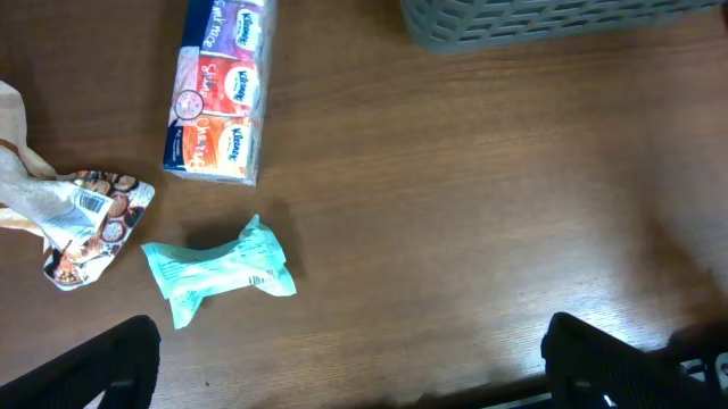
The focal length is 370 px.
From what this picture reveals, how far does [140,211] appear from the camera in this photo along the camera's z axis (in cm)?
34.6

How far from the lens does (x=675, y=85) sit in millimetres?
414

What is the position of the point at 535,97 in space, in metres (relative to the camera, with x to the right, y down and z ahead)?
(0.186, -0.119, 0.402)

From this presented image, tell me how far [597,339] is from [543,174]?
1.153 feet

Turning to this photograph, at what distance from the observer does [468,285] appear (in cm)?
38.0

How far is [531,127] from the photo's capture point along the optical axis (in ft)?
1.31

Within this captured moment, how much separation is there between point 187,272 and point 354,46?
0.916 feet

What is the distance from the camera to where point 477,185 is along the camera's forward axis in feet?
1.28

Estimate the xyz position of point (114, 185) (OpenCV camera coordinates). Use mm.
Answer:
(-232, -18, 339)

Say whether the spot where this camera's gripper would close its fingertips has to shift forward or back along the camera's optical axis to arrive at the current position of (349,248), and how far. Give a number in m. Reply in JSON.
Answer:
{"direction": "forward", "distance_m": 0.280}

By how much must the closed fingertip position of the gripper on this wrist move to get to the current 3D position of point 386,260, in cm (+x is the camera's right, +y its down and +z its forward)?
(2.3, 2.3, 28.1)

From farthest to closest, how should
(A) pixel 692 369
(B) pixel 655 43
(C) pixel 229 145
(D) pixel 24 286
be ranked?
(B) pixel 655 43
(A) pixel 692 369
(D) pixel 24 286
(C) pixel 229 145

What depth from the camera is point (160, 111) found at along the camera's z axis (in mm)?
374

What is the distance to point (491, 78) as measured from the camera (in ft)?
1.31

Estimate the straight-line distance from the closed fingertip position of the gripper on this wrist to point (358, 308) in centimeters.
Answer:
28.4

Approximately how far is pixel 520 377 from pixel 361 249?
8.25 inches

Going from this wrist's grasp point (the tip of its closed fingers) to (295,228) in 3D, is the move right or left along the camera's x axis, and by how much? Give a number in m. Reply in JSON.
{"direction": "left", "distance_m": 0.069}

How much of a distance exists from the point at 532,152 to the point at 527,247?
102mm

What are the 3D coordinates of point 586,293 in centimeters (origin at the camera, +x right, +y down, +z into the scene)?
(23.4, 9.3, 38.7)

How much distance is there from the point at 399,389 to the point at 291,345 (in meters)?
0.12

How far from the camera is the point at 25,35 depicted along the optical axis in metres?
0.37

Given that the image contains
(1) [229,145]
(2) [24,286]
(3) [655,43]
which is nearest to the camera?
(1) [229,145]

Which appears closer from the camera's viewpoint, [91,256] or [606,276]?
[91,256]

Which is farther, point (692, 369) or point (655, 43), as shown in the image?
point (655, 43)

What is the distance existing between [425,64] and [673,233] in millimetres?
328

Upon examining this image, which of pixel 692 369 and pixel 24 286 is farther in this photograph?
pixel 692 369

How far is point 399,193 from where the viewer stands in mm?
383
